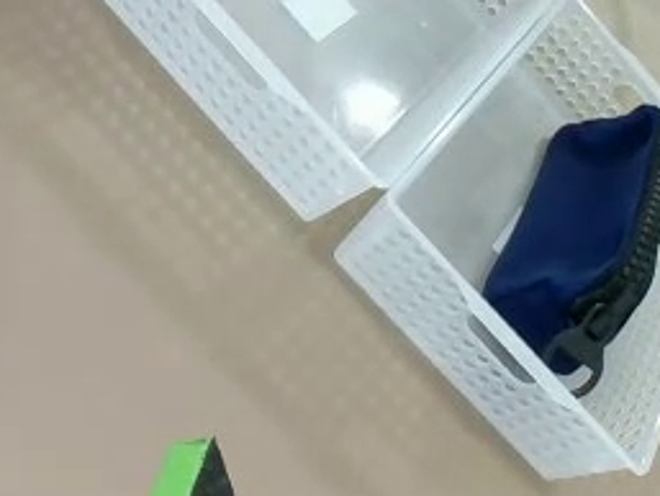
Where along the depth axis is the spot at pixel (75, 466), counting from the camera?
Answer: Approx. 40.0 centimeters.
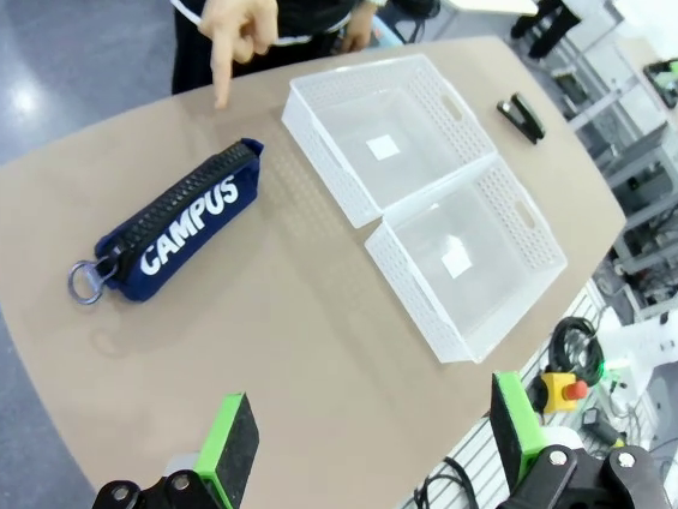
Where along the depth axis is the spot at pixel (221, 63), counting from the camera?
Answer: Approx. 43.1 centimeters.
